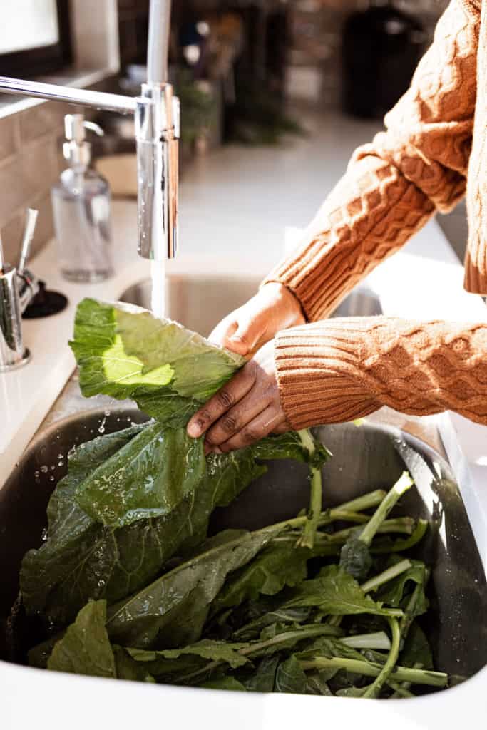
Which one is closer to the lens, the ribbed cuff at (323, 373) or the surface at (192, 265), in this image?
ribbed cuff at (323, 373)
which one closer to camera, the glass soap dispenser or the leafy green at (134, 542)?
leafy green
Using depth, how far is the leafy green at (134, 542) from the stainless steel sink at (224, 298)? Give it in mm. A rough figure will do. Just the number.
548
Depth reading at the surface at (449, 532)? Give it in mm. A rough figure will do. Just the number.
1111
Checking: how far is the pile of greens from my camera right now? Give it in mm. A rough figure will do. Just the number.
1096
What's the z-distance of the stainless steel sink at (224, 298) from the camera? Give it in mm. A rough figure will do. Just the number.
1558
